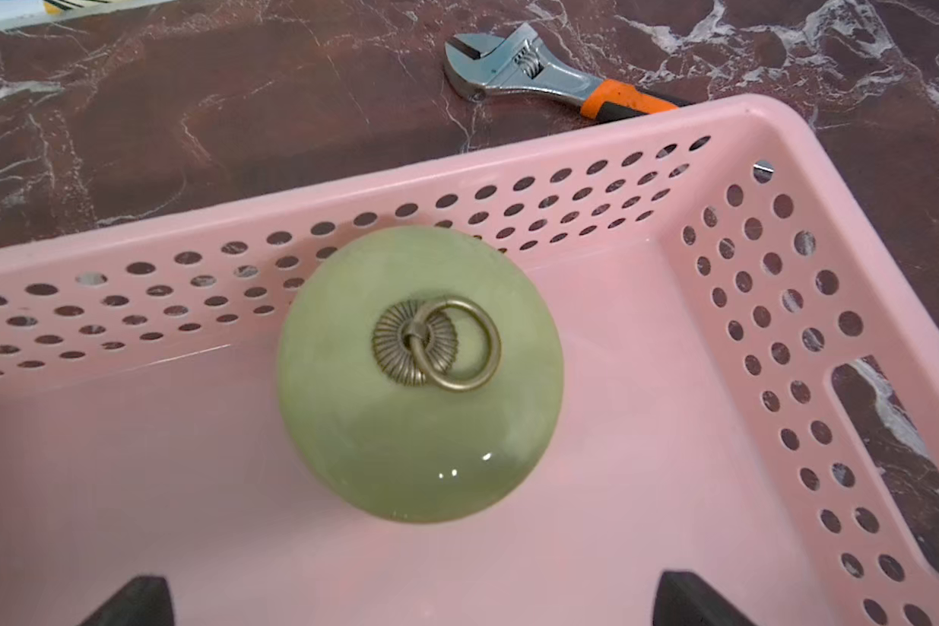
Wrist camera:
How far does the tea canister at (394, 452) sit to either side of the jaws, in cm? 0.4 cm to the left
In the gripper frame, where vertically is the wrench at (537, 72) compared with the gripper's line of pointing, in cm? 6.8 cm up
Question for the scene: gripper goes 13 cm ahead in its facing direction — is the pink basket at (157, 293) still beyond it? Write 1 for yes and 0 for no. 0
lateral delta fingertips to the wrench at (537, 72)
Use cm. 7.0 cm to the right
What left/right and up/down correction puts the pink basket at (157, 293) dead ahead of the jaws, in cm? 8.9 cm to the left, then 1.1 cm up
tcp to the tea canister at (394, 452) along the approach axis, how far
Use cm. Around 3.5 cm
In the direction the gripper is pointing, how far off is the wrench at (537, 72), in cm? Around 24.8 cm
